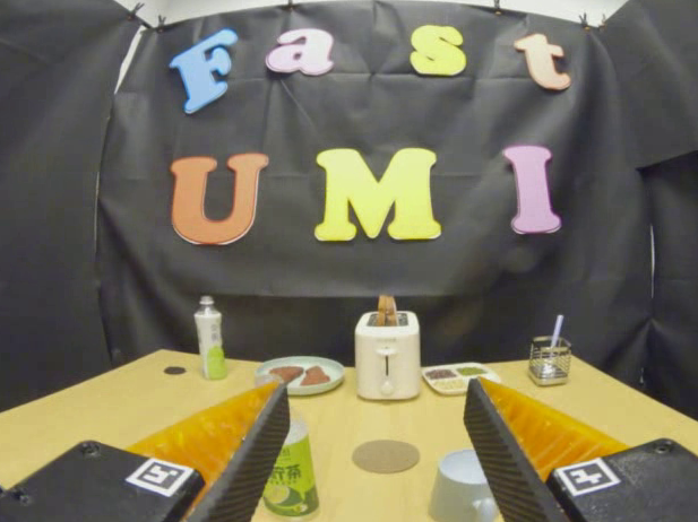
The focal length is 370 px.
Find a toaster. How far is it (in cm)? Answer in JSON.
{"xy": [388, 355], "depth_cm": 62.6}
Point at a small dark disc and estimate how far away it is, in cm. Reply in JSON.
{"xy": [174, 371], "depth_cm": 69.2}
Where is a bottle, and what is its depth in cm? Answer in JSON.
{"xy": [291, 475], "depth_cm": 26.0}
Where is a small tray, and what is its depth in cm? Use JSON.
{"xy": [456, 377], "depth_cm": 70.1}
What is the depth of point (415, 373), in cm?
63.8
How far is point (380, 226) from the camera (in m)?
0.96
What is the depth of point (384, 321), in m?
0.70
